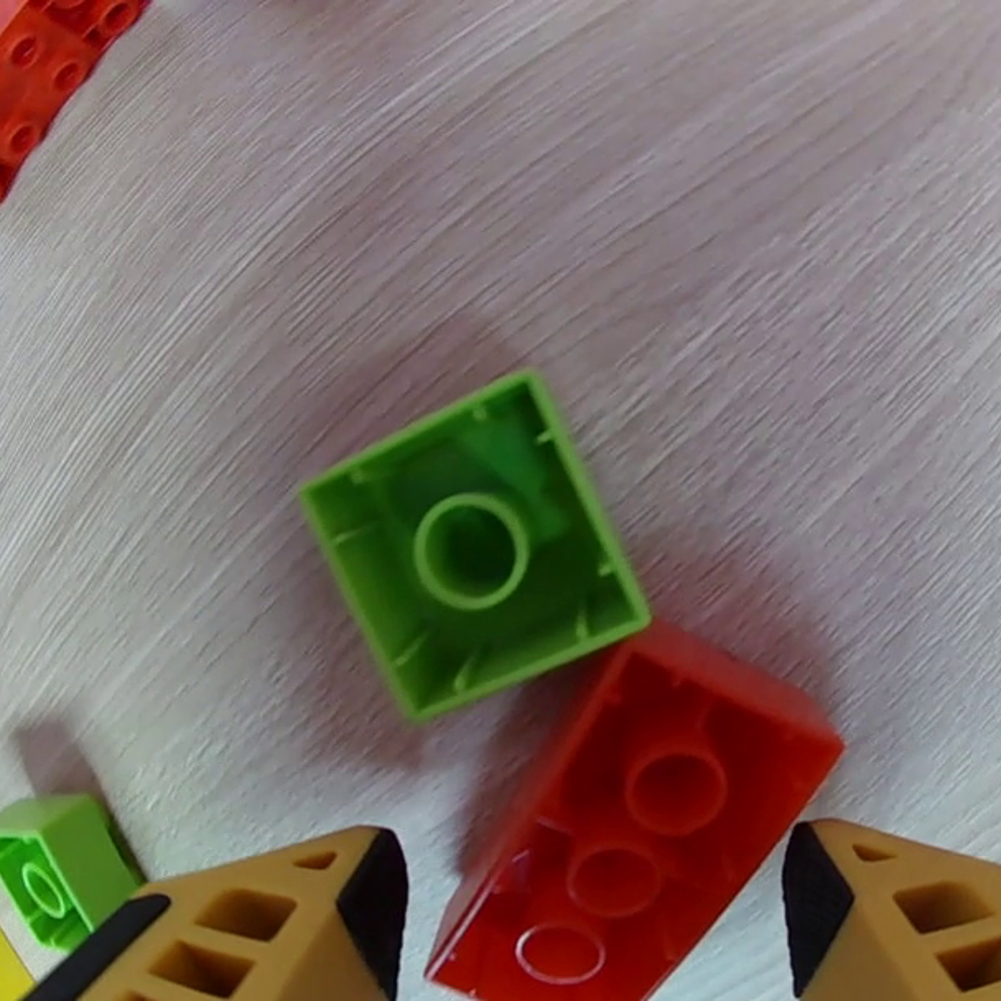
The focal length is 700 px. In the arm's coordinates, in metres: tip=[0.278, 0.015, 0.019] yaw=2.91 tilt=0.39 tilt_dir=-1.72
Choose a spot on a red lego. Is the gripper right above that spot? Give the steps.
Red lego: pixel (689, 759)
Going straight down, the gripper lands at: (598, 862)
Gap right in the image ≈ 0.012 m
Gap up in the image ≈ 0.020 m
Image right, in the arm's axes = (cos(yaw), sin(yaw)) = (cos(2.91), sin(2.91)) = (-0.973, 0.230)
Image up, in the arm's axes = (-sin(yaw), cos(yaw)) = (-0.230, -0.973)
Move = gap right × image right + gap up × image up = 0.012 × (-0.973, 0.230) + 0.020 × (-0.230, -0.973) = (-0.016, -0.017) m
Goal = tip + move = (0.278, 0.015) + (-0.016, -0.017) = (0.262, -0.002) m
Distance to move = √((-0.016)² + (-0.017)²) = 0.023 m
Lined up (within 0.02 m)? 0.023 ≥ 0.02, so no
